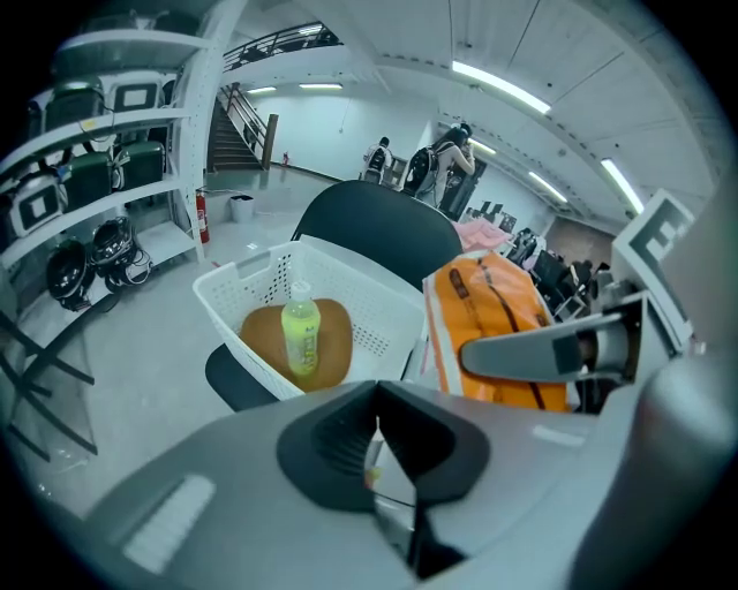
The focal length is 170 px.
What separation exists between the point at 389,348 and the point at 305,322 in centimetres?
22.7

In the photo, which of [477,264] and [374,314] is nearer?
[477,264]

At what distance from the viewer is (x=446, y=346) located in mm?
130

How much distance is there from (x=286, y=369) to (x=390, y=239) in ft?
1.215

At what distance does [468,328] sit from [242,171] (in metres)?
4.337

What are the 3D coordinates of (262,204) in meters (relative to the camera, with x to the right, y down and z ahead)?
(-1.385, -1.124, 1.783)

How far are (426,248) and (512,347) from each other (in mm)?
334

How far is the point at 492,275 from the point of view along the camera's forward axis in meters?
0.122

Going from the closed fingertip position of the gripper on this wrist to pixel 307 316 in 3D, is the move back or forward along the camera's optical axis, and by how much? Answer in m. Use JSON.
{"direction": "forward", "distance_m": 0.144}

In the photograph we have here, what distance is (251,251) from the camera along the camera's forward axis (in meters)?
1.268

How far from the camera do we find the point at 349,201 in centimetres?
40.2

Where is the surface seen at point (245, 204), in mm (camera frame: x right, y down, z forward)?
(-1312, -923, 1401)

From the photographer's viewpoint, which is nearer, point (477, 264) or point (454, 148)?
point (477, 264)

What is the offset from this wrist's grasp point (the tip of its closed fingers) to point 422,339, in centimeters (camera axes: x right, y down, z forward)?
(7.0, 1.9, 16.2)

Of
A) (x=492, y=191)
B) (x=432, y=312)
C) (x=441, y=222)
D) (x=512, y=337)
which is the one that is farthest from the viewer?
(x=492, y=191)

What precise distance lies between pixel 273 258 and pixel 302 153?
5154 mm

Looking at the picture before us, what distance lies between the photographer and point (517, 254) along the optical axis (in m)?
2.817

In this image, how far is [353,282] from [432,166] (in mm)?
1482

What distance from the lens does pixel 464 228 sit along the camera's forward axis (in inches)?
88.37

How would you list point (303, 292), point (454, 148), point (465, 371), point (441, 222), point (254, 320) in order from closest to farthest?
point (465, 371), point (303, 292), point (254, 320), point (441, 222), point (454, 148)

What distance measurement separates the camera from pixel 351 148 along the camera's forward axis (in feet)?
10.830

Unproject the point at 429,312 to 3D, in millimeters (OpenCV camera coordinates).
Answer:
(50, 16, 155)

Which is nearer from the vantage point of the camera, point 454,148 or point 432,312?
point 432,312

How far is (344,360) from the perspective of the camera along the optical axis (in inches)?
14.61

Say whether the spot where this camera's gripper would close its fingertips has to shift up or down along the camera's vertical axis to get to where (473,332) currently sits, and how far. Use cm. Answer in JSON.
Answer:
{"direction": "up", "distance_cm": 2.5}

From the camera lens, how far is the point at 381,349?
16.68 inches

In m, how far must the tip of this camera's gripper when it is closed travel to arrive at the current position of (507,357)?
0.076
